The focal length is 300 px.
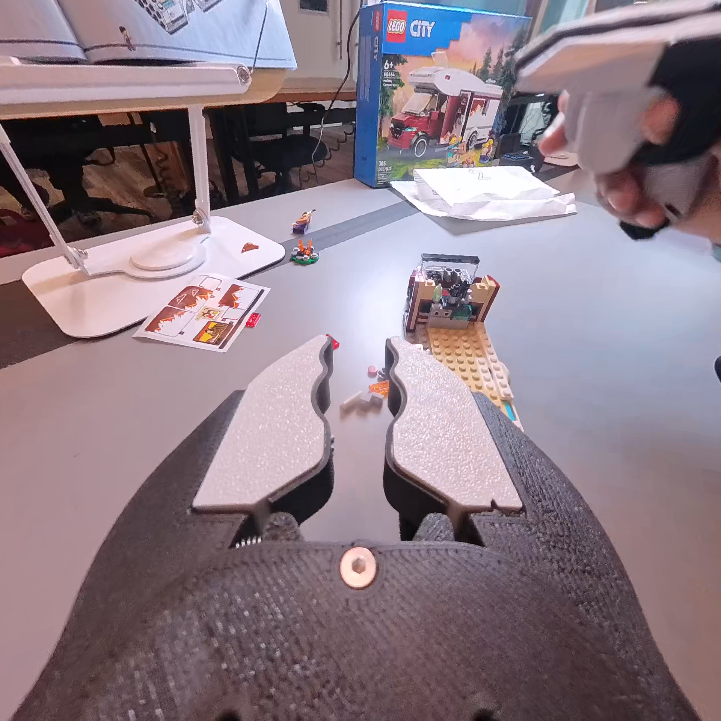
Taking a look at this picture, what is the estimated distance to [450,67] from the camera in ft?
1.55

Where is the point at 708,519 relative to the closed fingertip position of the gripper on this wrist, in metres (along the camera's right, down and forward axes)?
(0.202, 0.101, 0.031)

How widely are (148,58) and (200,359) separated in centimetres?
21.1

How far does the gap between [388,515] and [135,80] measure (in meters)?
0.33

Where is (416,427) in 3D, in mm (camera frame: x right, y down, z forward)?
(15, 18, 82)

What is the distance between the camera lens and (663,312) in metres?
0.32

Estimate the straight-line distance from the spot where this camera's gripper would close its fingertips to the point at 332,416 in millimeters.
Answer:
85

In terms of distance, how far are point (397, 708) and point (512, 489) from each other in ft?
0.14

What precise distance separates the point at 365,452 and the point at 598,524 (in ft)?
0.47

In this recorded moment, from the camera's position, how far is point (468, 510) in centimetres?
6.3

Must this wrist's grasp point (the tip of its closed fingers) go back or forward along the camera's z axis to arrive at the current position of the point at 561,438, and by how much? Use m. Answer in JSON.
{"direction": "forward", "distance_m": 0.064}

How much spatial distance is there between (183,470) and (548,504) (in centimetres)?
8.1

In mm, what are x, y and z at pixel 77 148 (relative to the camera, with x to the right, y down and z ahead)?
(-1027, -767, 1096)

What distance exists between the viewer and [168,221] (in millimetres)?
411

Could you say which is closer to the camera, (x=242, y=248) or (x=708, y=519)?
(x=708, y=519)

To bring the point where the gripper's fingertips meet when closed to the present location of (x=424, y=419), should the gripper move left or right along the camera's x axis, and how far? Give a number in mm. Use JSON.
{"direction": "right", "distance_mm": 18}

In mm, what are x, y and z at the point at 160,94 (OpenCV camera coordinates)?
(-148, -197, 223)

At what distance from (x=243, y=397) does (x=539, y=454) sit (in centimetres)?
8.2

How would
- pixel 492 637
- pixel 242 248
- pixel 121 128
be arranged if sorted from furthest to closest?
1. pixel 121 128
2. pixel 242 248
3. pixel 492 637

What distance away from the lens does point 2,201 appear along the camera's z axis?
2045 millimetres

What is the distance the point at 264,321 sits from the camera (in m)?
0.28

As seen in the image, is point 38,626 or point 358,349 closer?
point 38,626

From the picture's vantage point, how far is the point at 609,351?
27.3 centimetres

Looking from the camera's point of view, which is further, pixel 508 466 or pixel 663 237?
pixel 663 237

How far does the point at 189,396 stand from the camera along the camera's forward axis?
0.712 ft

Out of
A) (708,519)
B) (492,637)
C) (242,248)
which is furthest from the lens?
(242,248)

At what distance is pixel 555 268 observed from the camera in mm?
377
